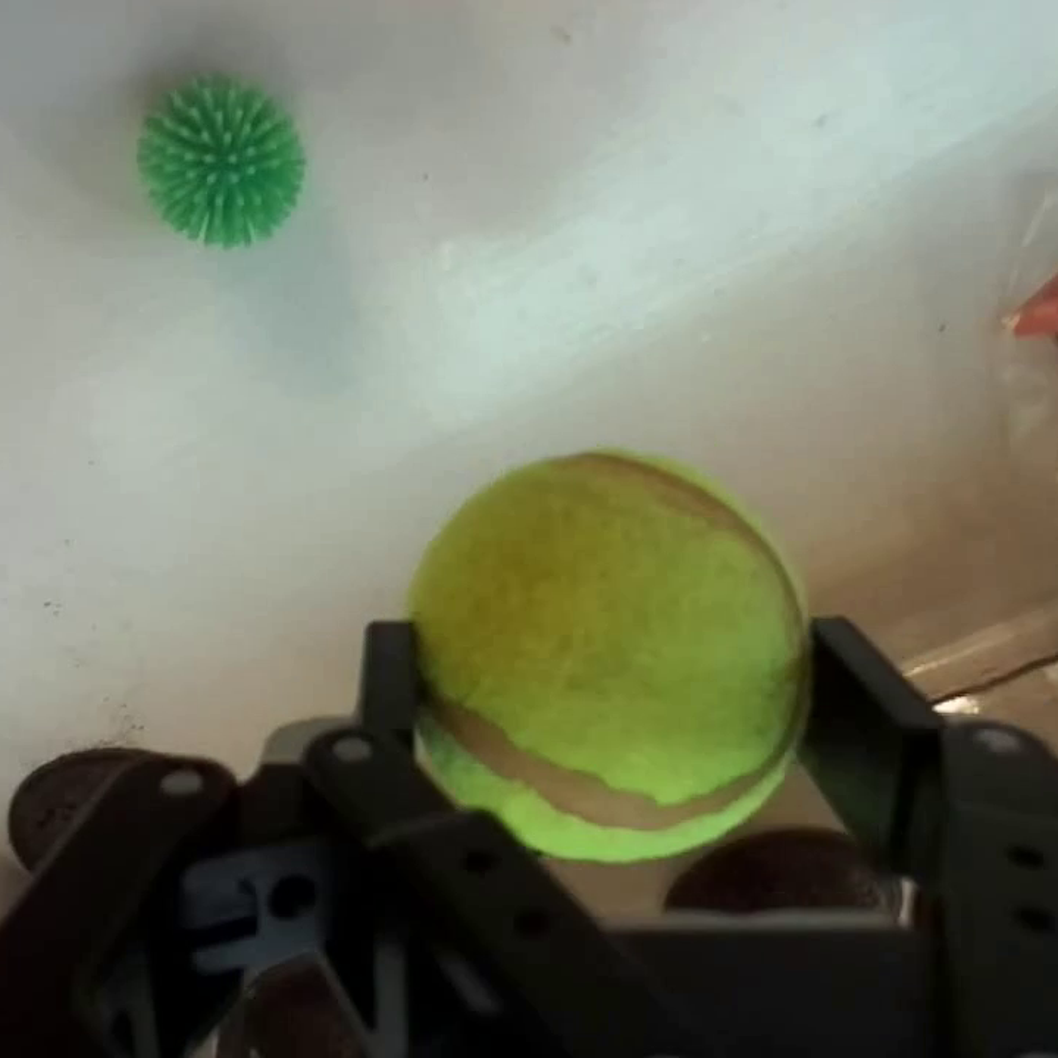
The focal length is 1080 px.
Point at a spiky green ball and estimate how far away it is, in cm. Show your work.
Location: (221, 159)
Opposite edges: (148, 191), (296, 131)
Apparent span = √((296 − 148)² + (191 − 131)²) = 160 px
True span ≈ 3.6 cm
Distance from the camera = focal length × true span / apparent span = 1080 × 3.6 / 160 = 24.3 cm
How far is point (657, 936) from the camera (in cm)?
9.5
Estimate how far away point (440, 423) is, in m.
0.307
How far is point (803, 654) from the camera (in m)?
0.147
